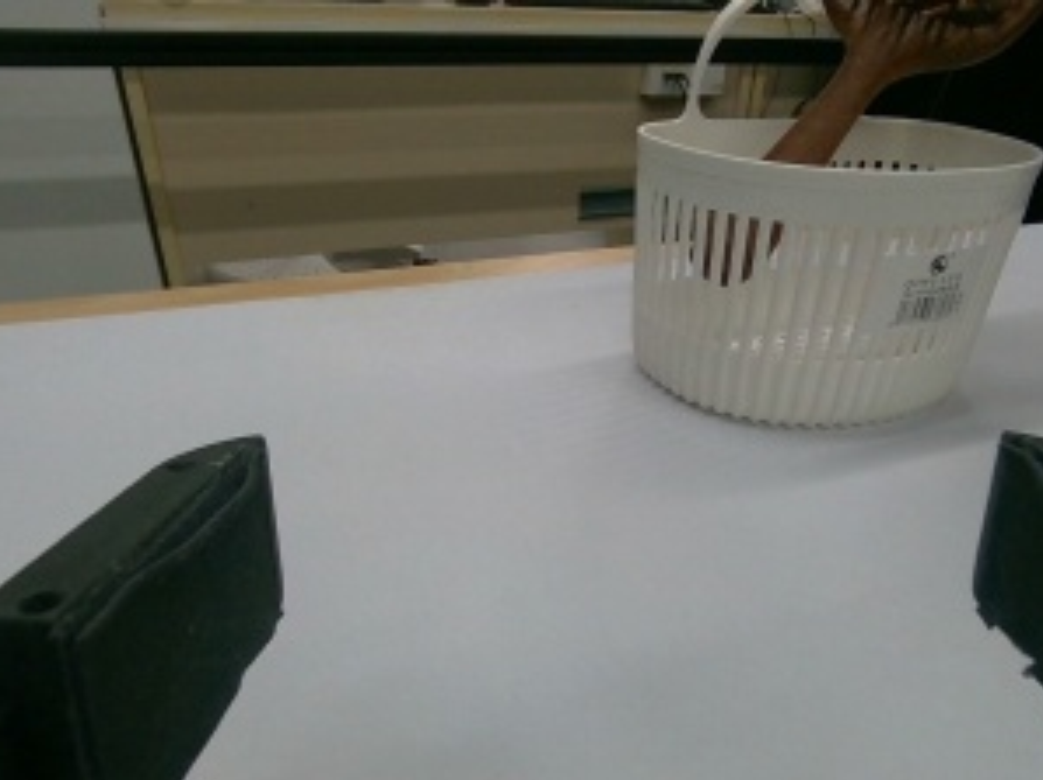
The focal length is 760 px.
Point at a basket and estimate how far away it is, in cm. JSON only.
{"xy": [817, 271], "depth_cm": 26.3}
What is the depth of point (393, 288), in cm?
43.0
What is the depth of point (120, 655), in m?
0.063
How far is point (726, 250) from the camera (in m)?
0.274
